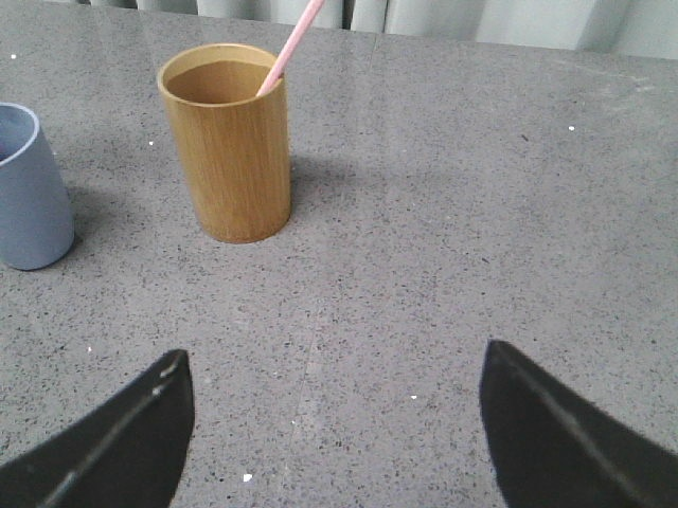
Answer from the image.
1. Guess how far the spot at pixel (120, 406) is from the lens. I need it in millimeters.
~87 millimeters
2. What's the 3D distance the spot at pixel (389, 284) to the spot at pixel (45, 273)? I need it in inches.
~10 inches
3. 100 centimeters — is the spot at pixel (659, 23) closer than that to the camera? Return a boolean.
True
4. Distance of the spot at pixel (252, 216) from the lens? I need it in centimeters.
~39 centimeters
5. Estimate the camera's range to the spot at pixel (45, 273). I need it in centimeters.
~39 centimeters
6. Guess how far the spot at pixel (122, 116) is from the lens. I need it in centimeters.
~52 centimeters
